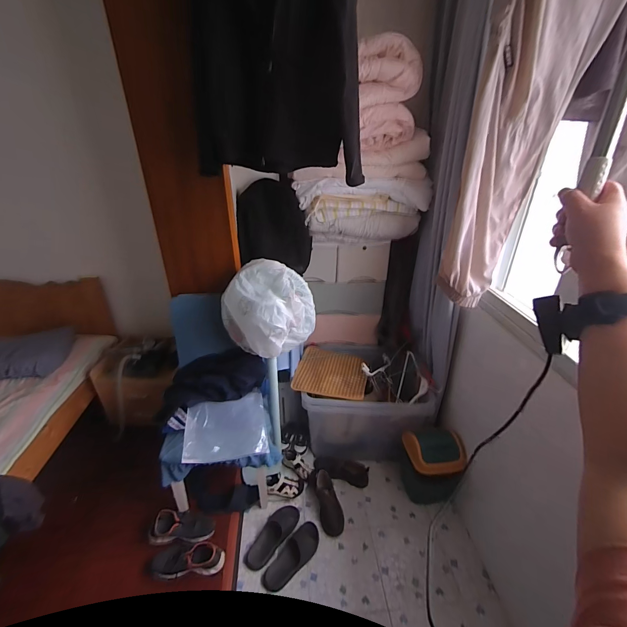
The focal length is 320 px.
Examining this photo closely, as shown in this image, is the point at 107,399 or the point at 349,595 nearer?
the point at 349,595

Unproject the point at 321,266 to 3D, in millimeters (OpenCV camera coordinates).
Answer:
(47, -268, 1816)

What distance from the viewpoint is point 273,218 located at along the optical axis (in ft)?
5.19

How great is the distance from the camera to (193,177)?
1.32m

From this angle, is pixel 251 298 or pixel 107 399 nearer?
pixel 251 298

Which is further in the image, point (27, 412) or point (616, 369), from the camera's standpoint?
point (27, 412)

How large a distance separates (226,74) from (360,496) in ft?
6.25

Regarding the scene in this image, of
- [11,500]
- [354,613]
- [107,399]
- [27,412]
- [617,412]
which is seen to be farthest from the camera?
[107,399]

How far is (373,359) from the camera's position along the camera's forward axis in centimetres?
201.3

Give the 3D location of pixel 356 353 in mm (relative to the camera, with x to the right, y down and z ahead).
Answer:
(279, 262, 2089)

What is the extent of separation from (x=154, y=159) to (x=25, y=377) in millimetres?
1633

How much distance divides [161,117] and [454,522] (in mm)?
2205

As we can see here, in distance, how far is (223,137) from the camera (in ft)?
3.50

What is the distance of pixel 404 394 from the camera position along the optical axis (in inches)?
70.55

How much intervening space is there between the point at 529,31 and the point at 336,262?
1380mm

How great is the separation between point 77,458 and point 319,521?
4.303 feet

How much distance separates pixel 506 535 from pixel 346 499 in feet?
2.36

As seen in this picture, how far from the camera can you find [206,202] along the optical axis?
4.523ft

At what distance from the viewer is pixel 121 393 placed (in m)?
1.83

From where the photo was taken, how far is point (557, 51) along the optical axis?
50.4 cm

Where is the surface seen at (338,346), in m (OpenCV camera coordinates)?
(0.171, 0.222, 2.144)

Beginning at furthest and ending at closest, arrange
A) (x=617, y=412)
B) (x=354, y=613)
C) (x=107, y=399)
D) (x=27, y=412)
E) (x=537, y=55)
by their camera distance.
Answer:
(x=107, y=399) > (x=27, y=412) > (x=354, y=613) > (x=537, y=55) > (x=617, y=412)

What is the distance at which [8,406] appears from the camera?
172.1 centimetres
